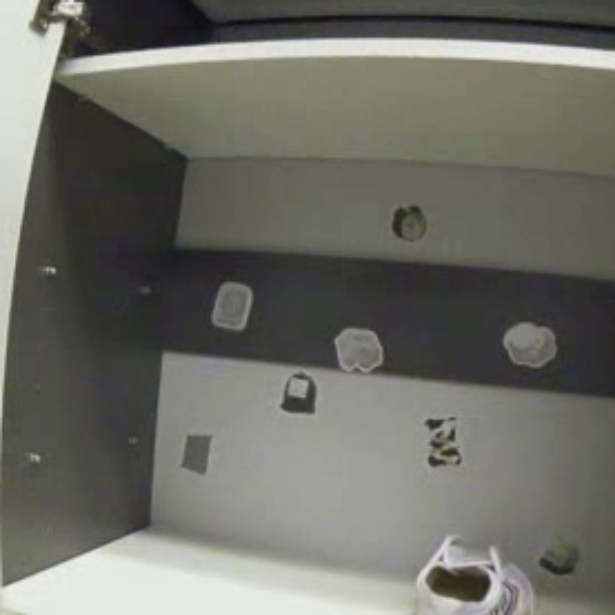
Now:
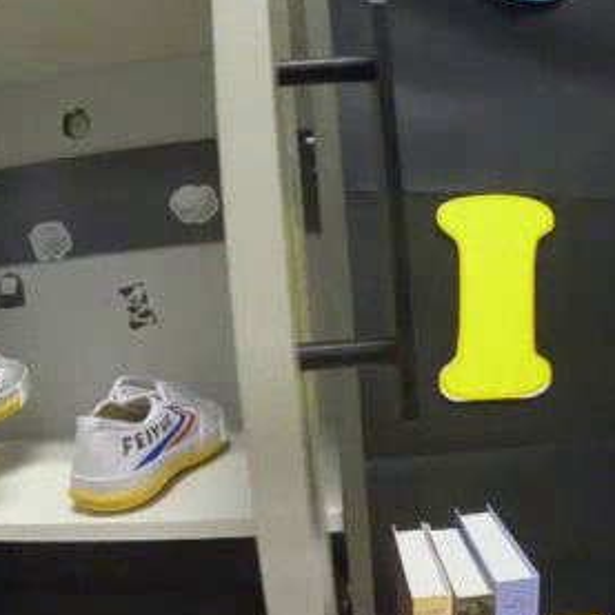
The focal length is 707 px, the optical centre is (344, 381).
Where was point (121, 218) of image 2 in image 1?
[441, 342]
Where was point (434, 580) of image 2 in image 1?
out of view
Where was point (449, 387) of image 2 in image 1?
out of view
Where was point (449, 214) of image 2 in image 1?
out of view
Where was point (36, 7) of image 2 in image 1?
[435, 90]
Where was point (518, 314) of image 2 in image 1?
out of view
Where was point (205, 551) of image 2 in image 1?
out of view
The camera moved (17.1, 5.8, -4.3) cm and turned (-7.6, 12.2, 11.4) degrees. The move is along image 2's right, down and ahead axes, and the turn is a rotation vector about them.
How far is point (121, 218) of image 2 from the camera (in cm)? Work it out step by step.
Same point in image 1: (441, 342)
Lens distortion: too large to triangulate
Depth ≈ 69.9 cm
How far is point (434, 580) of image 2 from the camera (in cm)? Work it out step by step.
Same point in image 1: out of view, so can't triangulate
Depth ≈ 57.9 cm
